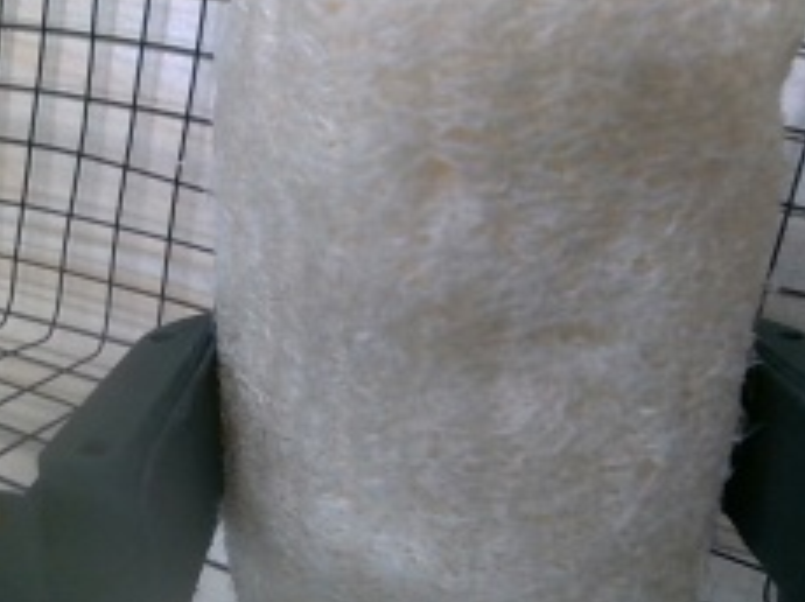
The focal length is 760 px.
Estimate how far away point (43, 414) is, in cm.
18.2
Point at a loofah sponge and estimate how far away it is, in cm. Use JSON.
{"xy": [505, 68], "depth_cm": 5.9}
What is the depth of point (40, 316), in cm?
17.8
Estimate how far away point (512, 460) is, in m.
0.07
